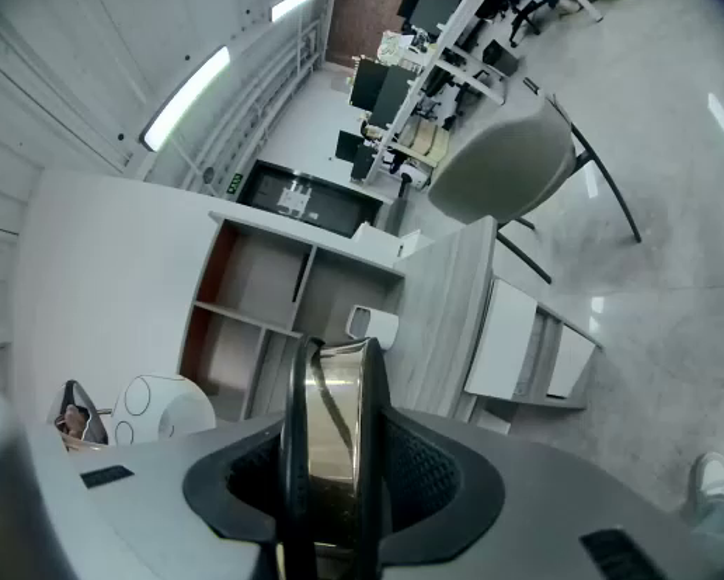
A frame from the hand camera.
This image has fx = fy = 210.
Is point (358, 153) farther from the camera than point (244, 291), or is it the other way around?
point (358, 153)

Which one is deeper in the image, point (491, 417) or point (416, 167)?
point (416, 167)

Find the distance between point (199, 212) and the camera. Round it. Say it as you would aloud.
two feet

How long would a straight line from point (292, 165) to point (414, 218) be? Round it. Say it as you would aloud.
eight feet

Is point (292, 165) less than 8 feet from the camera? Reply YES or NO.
NO

